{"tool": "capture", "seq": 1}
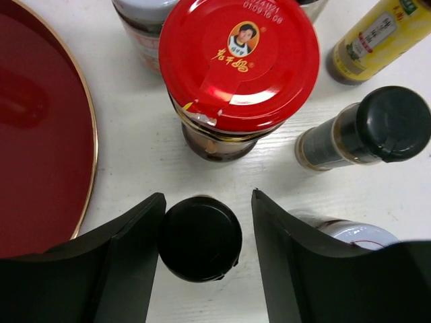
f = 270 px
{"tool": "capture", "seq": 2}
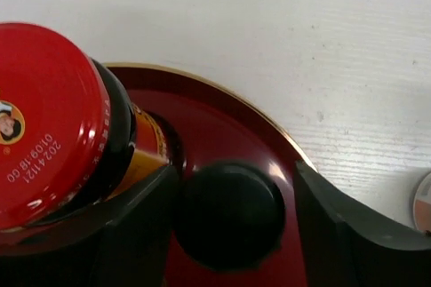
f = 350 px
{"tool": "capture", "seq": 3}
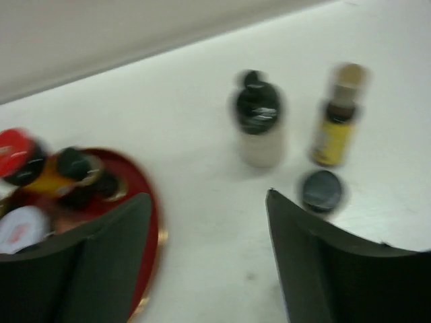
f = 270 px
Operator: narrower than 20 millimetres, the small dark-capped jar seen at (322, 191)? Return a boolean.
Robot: false
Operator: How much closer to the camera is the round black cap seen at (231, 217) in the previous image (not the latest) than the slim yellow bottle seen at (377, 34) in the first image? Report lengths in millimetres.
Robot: 59 millimetres
